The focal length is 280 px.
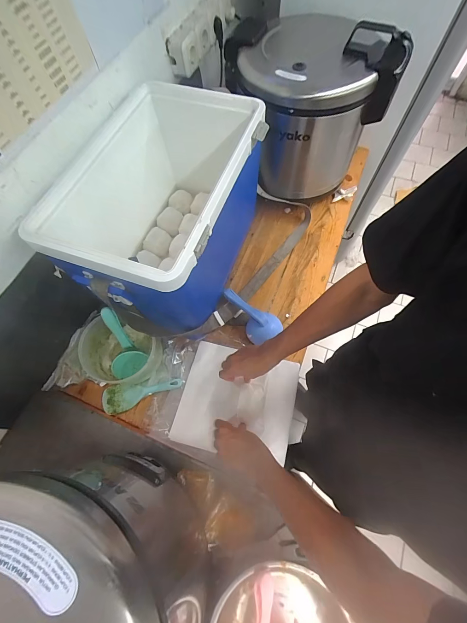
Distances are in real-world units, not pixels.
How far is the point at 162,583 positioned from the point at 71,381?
0.43 metres

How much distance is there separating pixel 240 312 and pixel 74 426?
0.46 metres

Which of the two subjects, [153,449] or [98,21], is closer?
[153,449]

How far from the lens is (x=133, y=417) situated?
0.67 meters

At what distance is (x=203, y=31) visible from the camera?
78.3 cm

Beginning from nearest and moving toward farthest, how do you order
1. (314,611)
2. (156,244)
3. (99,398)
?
1. (314,611)
2. (99,398)
3. (156,244)

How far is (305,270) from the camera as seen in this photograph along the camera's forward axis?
0.82 meters

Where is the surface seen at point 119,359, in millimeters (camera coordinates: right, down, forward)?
(-283, 119, 688)

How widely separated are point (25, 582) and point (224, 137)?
82.2 centimetres

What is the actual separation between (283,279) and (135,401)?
0.52m

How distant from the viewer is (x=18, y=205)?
0.50 m

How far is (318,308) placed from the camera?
0.49 m

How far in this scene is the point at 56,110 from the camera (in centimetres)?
51.0

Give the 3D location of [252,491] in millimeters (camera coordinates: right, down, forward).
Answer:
(38, 364, 561)

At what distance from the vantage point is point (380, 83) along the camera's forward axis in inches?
24.82

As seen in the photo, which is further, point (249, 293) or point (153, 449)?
point (249, 293)

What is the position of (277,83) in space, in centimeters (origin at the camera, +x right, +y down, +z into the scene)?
(10.1, -52.1, 63.2)

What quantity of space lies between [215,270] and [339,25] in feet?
2.44

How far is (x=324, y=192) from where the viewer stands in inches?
34.12

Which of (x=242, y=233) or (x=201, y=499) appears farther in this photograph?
(x=242, y=233)

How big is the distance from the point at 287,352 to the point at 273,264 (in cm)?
36.4

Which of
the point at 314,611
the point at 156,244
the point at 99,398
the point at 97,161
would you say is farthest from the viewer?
the point at 156,244

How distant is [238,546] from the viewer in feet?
1.71
